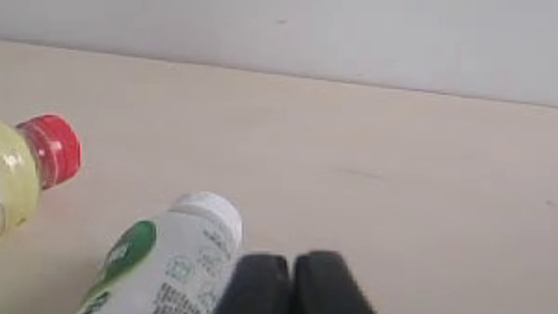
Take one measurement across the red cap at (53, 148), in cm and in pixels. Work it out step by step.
True size ~ 4.1 cm
Edges: (40, 115), (66, 179)
Size in the image = sqrt((66 - 40)**2 + (179 - 115)**2) = 69 px
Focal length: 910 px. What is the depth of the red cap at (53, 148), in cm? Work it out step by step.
Depth = focal length * true size / size in the image = 910 * 4.1 / 69 = 54.1 cm
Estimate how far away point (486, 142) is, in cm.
64.7
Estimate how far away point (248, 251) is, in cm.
50.8
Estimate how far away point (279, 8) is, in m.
0.72
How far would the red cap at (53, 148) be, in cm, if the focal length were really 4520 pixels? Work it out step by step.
Depth = focal length * true size / size in the image = 4520 * 4.1 / 69 = 268.6 cm
